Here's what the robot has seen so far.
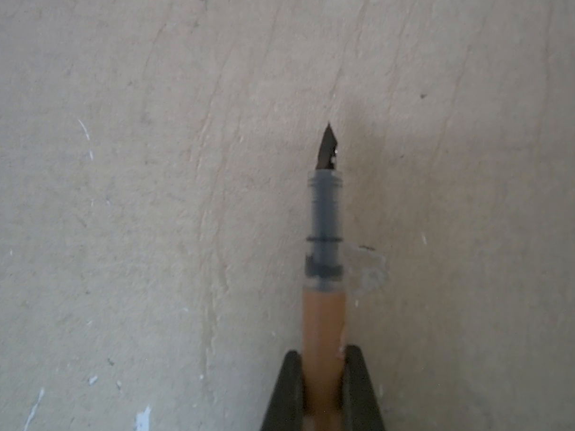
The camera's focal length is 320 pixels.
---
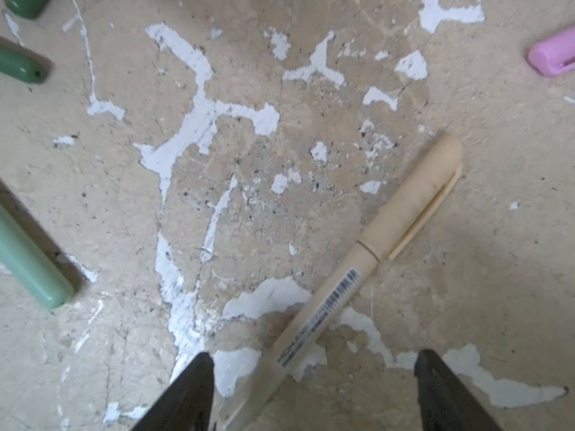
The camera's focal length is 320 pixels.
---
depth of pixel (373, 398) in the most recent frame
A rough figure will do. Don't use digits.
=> one hundred twenty-seven millimetres
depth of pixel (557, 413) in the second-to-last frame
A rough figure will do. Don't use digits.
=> eighty-eight millimetres
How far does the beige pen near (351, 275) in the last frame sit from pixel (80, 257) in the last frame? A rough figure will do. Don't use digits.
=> one hundred six millimetres
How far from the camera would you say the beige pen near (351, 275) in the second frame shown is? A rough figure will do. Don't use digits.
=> one hundred twenty-one millimetres
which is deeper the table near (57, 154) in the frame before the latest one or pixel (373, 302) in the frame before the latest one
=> the table near (57, 154) in the frame before the latest one
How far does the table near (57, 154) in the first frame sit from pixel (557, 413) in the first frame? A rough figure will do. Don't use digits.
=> one hundred eighty-nine millimetres
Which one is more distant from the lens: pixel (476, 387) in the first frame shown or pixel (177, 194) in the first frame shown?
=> pixel (177, 194) in the first frame shown
